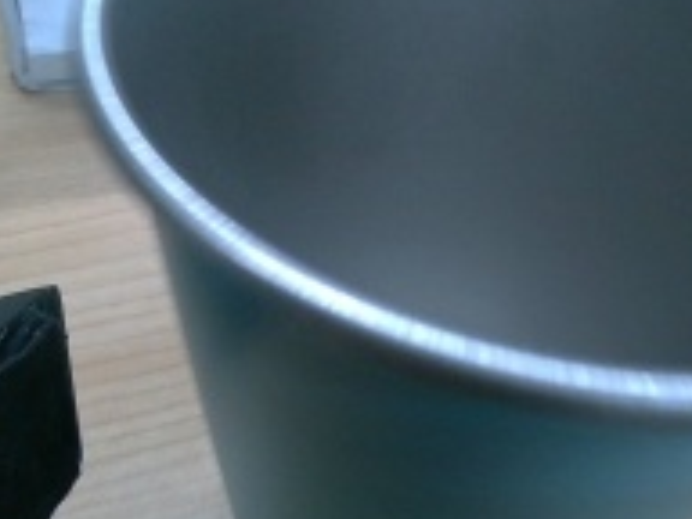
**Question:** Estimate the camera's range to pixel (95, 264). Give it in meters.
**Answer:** 0.207 m.

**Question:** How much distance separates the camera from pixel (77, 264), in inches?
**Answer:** 8.1 in.

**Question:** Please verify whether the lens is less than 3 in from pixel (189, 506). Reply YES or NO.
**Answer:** NO.

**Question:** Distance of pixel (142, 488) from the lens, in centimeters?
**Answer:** 16.5 cm.

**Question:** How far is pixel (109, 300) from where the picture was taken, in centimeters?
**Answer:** 19.8 cm.

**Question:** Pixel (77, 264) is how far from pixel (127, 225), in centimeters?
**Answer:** 1.9 cm.

